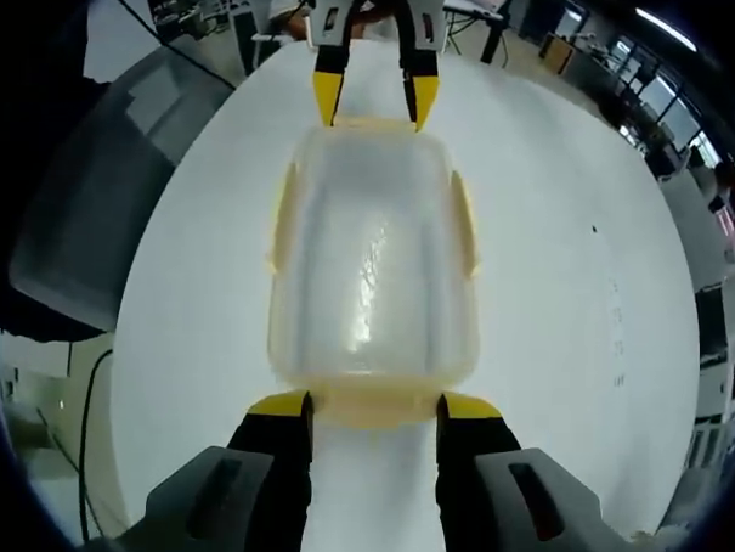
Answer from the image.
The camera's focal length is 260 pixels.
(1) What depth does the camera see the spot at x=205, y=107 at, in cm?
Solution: 32.3 cm
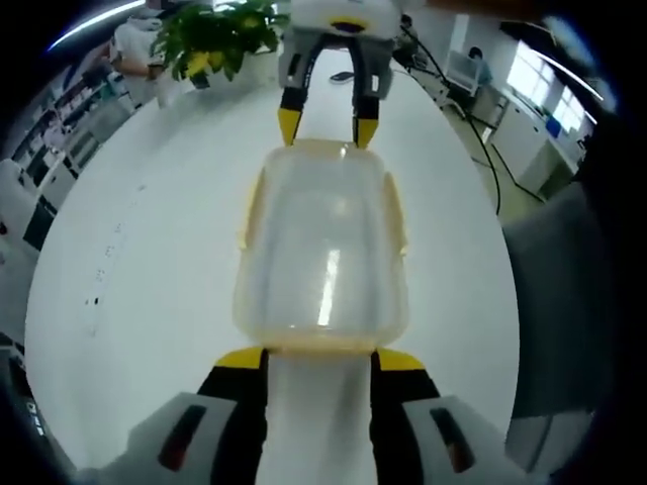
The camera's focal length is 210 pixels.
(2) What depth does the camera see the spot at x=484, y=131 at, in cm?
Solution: 212.5 cm
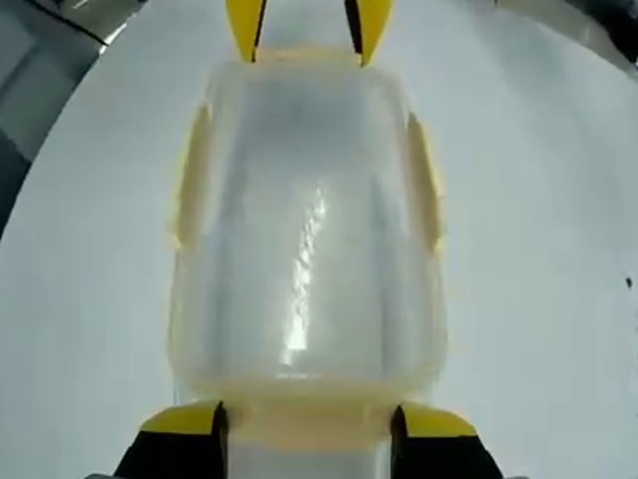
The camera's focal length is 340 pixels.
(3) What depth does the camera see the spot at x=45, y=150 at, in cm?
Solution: 24.0 cm
